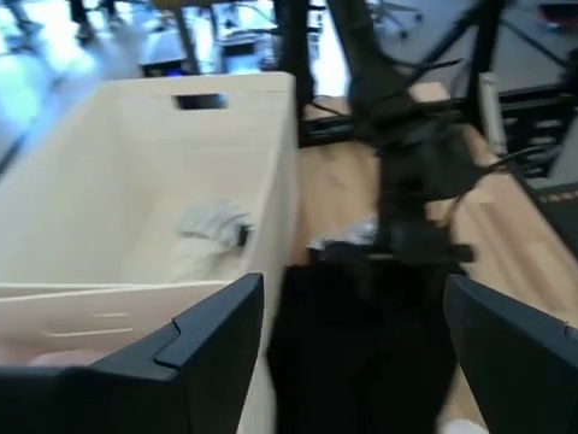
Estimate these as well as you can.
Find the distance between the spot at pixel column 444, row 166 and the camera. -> About 36 cm
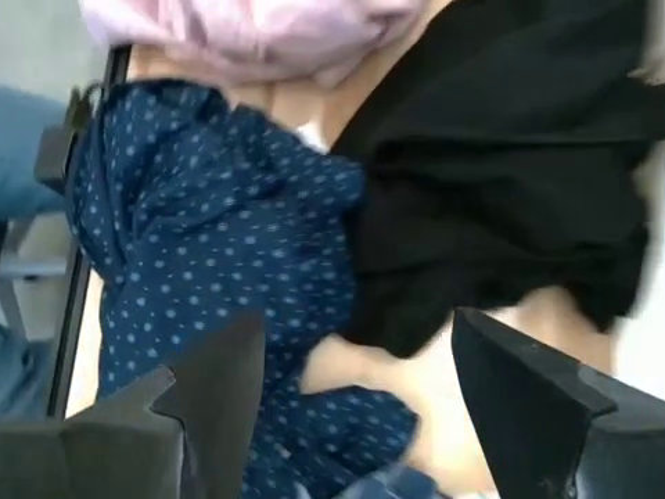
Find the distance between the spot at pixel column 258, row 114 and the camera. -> About 34 cm
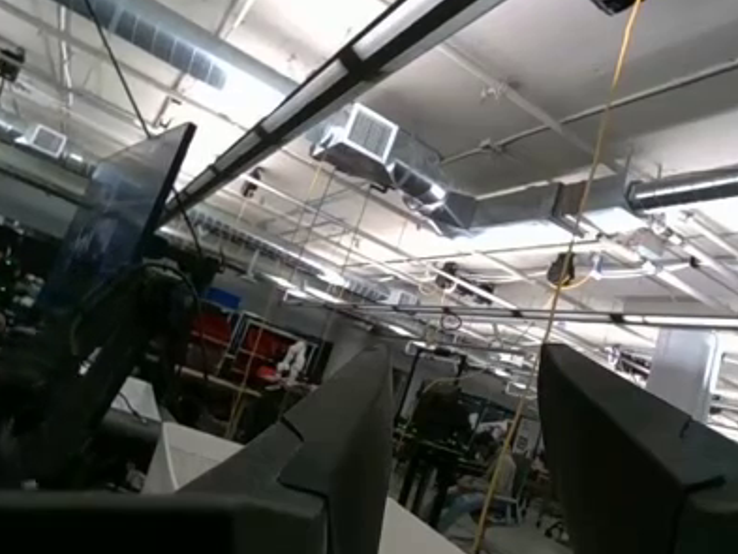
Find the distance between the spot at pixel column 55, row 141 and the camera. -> About 502 cm
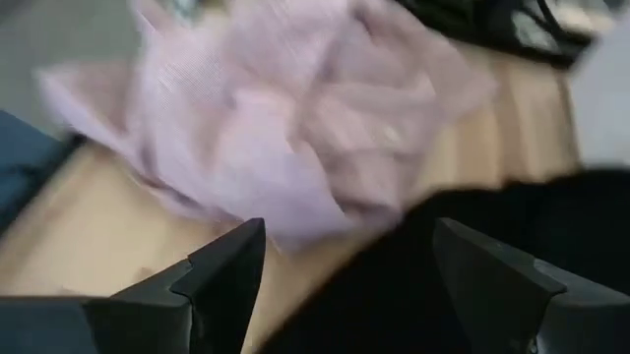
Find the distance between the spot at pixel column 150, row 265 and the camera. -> About 22 cm
